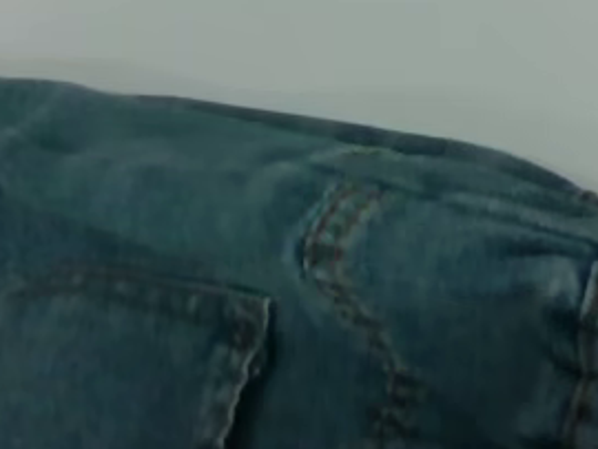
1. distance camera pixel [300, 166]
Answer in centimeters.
Relative to the camera, pixel [300, 166] sits at a depth of 33.1 cm.
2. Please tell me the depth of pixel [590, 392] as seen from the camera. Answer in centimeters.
The range from the camera to pixel [590, 392] is 25.6 cm.
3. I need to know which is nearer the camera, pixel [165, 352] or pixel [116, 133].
Pixel [165, 352] and pixel [116, 133] differ in depth, and the closer of them is pixel [165, 352].
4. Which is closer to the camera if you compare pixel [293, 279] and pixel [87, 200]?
Of pixel [293, 279] and pixel [87, 200], the camera is closer to pixel [293, 279].
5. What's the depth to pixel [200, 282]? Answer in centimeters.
The camera sees pixel [200, 282] at a depth of 33.6 cm.
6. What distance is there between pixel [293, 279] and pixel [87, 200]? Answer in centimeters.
Straight-line distance, pixel [293, 279] to pixel [87, 200]: 8.2 cm.
